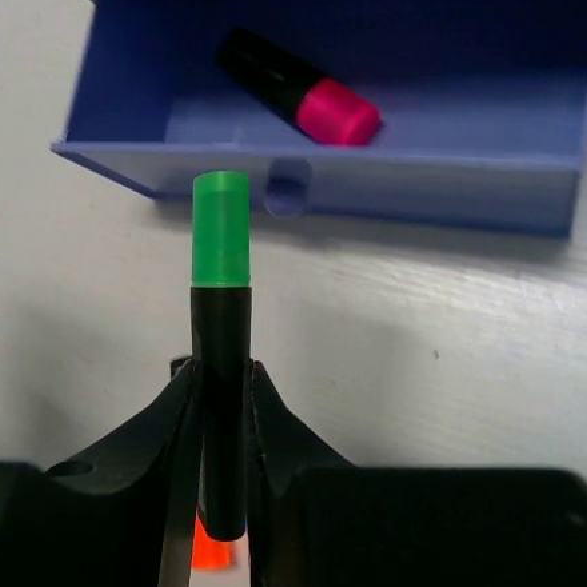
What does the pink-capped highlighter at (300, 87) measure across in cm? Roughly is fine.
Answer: 3 centimetres.
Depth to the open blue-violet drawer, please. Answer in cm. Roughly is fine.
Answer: 21 centimetres.
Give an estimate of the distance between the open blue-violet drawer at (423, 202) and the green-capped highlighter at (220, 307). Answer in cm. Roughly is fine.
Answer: 11 centimetres.
